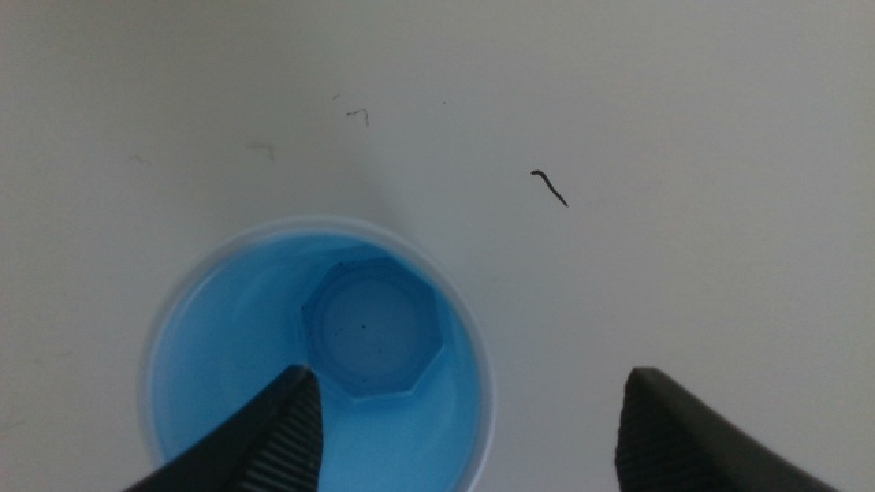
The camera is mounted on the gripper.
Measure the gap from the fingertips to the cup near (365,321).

about 9.8 centimetres

